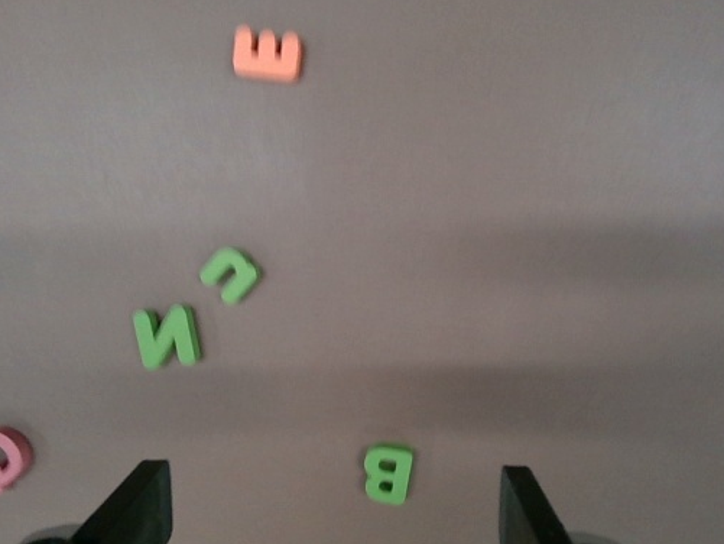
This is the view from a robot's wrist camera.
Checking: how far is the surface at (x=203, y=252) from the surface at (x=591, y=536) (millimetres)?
roughly 261 mm

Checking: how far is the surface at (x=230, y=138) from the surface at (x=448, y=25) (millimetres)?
roughly 121 mm

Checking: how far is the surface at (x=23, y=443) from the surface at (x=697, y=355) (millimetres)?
roughly 371 mm

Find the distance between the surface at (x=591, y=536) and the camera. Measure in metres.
roughly 0.302 m

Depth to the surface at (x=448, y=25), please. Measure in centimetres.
roughly 27.1 cm

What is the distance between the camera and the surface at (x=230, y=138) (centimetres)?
roughly 28.7 cm

